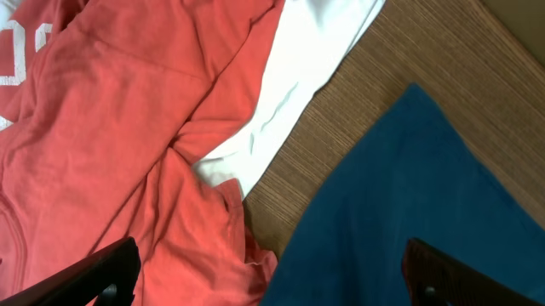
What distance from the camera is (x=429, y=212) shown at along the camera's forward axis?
0.878 ft

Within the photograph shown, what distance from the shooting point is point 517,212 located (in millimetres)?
273

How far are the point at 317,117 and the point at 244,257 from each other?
141mm

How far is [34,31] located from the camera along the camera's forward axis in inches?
8.97

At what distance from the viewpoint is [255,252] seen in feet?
0.82

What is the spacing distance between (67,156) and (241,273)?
17.5 centimetres

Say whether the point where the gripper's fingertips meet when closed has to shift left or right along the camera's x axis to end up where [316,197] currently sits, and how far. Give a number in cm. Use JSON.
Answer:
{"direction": "right", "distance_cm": 4.2}

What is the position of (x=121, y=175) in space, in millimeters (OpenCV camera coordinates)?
(-119, 17, 217)

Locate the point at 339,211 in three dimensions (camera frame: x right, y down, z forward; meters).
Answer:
(0.063, 0.054, 0.261)

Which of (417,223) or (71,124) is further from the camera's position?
(417,223)

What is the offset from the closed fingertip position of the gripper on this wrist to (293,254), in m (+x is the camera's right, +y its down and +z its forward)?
(0.021, 0.061, 0.163)

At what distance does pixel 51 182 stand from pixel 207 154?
128 mm

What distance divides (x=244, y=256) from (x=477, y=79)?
0.28 metres

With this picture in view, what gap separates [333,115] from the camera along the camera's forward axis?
10.17 inches

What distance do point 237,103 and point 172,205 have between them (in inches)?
4.00

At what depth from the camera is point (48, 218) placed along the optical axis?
0.22 meters

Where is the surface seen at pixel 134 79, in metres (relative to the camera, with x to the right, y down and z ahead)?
(-0.112, -0.060, 0.223)

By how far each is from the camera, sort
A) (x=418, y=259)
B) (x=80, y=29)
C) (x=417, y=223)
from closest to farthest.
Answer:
(x=418, y=259), (x=80, y=29), (x=417, y=223)

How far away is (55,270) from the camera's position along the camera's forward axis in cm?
22.1

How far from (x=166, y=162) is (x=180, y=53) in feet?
0.30

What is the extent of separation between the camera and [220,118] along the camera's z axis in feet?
0.77

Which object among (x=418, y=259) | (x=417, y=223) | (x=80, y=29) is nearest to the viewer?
(x=418, y=259)

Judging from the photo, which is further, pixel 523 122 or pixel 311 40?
pixel 523 122

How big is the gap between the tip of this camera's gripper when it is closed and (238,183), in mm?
158

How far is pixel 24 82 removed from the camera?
0.719ft

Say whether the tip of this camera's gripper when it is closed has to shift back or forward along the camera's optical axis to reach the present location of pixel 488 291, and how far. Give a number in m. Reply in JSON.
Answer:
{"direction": "back", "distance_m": 0.035}

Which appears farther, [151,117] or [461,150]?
[461,150]
